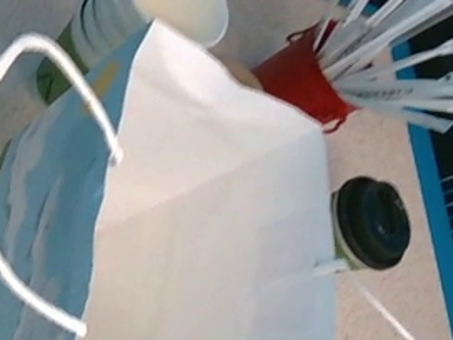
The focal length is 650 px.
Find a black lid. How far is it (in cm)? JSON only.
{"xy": [373, 224], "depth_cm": 57.8}
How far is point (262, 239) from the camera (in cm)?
34.7
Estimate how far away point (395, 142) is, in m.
0.870
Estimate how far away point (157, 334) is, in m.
0.377
